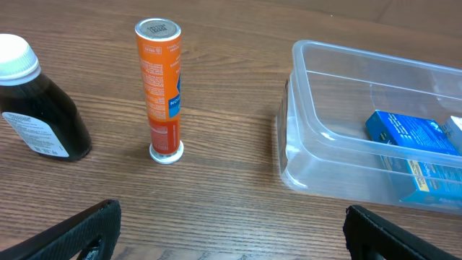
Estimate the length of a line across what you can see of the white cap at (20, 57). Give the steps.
Actual span ≈ 3.1 cm
Endpoints: (20, 37), (20, 84)
Span in pixels = 84 − 37 = 47 px
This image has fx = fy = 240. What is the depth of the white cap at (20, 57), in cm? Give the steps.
Distance = focal length × actual span ÷ span in pixels = 240 × 3.1 ÷ 47 = 15.8 cm
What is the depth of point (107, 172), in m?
0.222
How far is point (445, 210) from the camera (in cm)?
24.2
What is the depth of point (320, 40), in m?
0.461
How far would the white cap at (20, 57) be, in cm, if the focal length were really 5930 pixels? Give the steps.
Distance = focal length × actual span ÷ span in pixels = 5930 × 3.1 ÷ 47 = 391.1 cm
